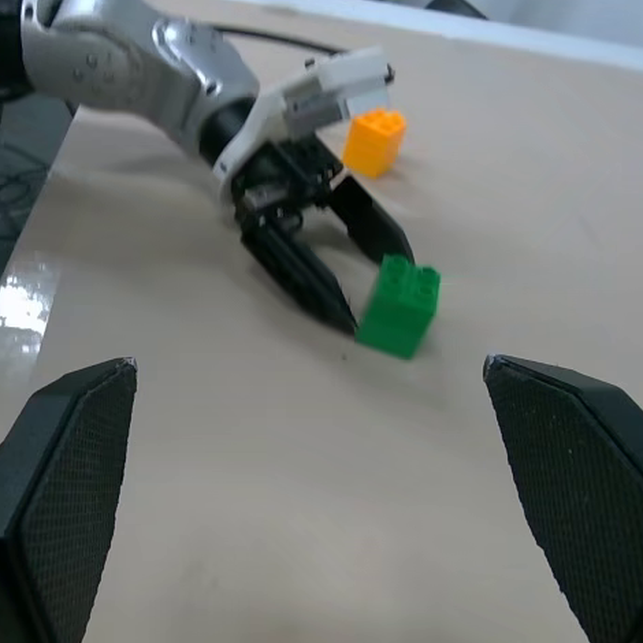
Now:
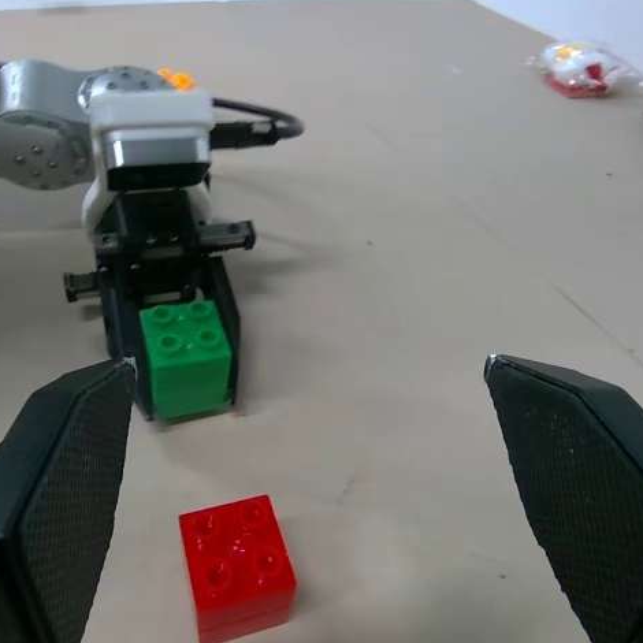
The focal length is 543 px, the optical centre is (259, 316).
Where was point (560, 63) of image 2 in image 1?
out of view
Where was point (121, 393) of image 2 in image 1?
on the gripper
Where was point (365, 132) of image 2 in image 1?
[569, 215]
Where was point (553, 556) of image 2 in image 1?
on the gripper
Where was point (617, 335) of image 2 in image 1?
out of view
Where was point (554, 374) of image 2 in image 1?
on the gripper
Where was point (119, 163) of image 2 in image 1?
moved
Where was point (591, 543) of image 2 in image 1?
on the gripper
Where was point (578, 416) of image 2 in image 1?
on the gripper
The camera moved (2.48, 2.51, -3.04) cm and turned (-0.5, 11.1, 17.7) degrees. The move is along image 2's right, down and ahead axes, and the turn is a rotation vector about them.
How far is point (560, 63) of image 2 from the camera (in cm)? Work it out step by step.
Match in image 1: out of view, so can't triangulate
Depth ≈ 57.1 cm
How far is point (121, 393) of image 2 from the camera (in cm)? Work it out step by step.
Match in image 1: it moves with the camera, so can't triangulate
Depth ≈ 9.3 cm
